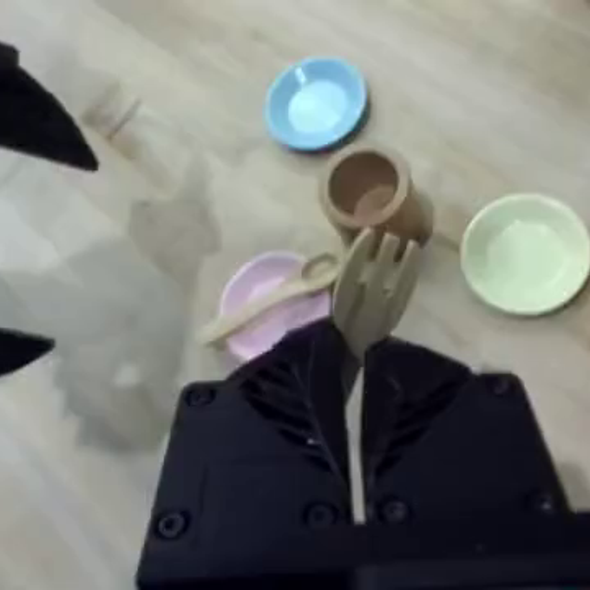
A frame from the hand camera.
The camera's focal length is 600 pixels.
- I'm trying to figure out if the brown wooden cup at pixel <367, 195> or the light blue plate at pixel <317, 92> is closer to the camera. Which? Reply in plain English.
- Of the light blue plate at pixel <317, 92> and the brown wooden cup at pixel <367, 195>, the one nearer the lens is the brown wooden cup.
- depth from camera for the small wooden spoon at pixel <320, 271>
Reply in plain English.
- Seen from the camera, the small wooden spoon at pixel <320, 271> lies at a depth of 398 millimeters.
- What depth would a depth sensor at the camera report for the pink plate at pixel <272, 267>? Reply in plain English.
- From the viewpoint of this photo, the pink plate at pixel <272, 267> is 416 millimeters away.
- distance the brown wooden cup at pixel <367, 195> and the pink plate at pixel <272, 267>
Reply in plain English.
- A straight line from the brown wooden cup at pixel <367, 195> to the pink plate at pixel <272, 267> would be 83 millimeters long.
- Please estimate how far the small wooden spoon at pixel <320, 271> lies from the light blue plate at pixel <317, 92>. Reply in plain English.
- Between the small wooden spoon at pixel <320, 271> and the light blue plate at pixel <317, 92>, the distance is 151 millimeters.
